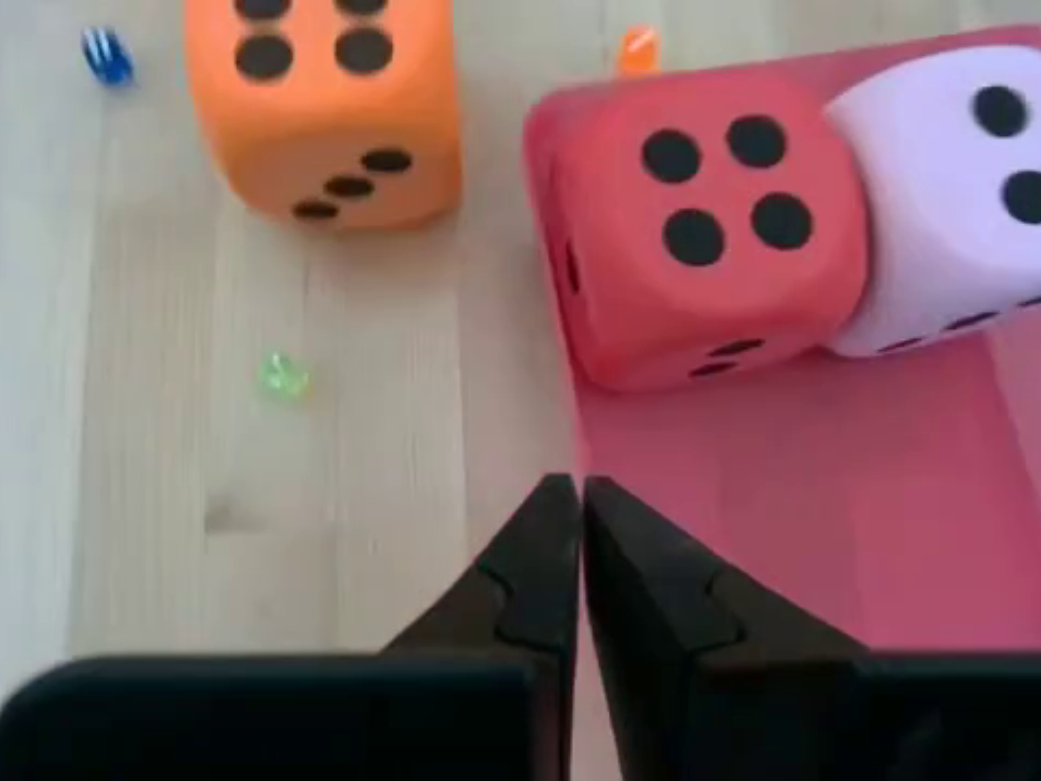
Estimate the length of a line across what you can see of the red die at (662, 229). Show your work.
Physical span ≈ 9.3 cm
Edges: (551, 254), (860, 185)
Apparent span = sqrt((860 - 551)^2 + (254 - 185)^2) = 317 px
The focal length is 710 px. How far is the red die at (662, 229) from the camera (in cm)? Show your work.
Depth = focal length * physical span / apparent span = 710 * 9.3 / 317 = 20.8 cm
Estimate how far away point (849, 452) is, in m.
0.264
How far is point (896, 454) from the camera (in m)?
0.265
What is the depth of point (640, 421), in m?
0.264
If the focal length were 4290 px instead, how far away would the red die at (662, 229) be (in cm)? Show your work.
Depth = focal length * physical span / apparent span = 4290 * 9.3 / 317 = 125.9 cm
